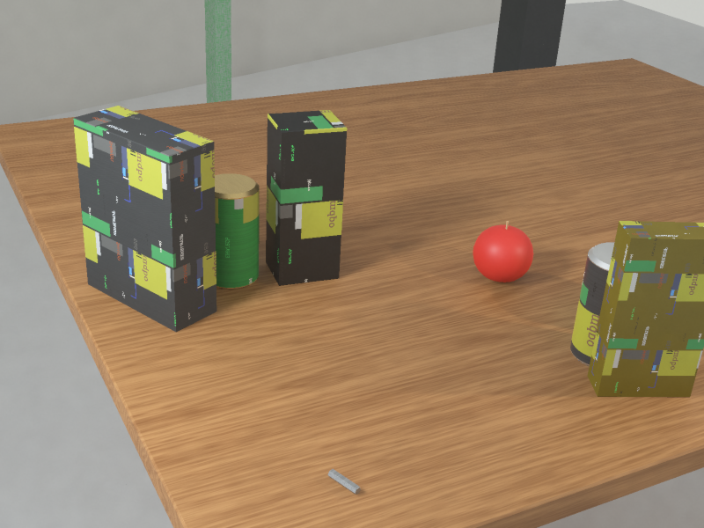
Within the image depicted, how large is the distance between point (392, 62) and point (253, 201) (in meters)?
4.148

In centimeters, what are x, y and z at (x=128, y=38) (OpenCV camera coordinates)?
(-99.2, -99.9, 420.3)

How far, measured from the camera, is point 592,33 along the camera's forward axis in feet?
19.371

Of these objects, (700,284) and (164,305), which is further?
(164,305)

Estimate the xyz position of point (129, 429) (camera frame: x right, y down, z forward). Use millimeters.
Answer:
(-211, 158, 901)

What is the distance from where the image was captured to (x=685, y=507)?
6.880 feet

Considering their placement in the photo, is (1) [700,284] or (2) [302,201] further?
(2) [302,201]

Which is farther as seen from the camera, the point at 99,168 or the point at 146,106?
the point at 146,106

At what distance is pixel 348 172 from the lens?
144.3 centimetres

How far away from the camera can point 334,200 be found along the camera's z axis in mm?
1092

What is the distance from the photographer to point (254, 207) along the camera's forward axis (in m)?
1.073

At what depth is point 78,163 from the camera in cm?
102.7

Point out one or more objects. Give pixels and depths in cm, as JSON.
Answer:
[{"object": "can", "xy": [236, 231], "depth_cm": 106.8}]

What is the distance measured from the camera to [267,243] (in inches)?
45.37

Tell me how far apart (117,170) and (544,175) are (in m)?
0.729

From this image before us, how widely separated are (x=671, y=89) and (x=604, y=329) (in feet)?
3.729

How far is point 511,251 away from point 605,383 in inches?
8.90

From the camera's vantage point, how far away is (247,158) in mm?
1468
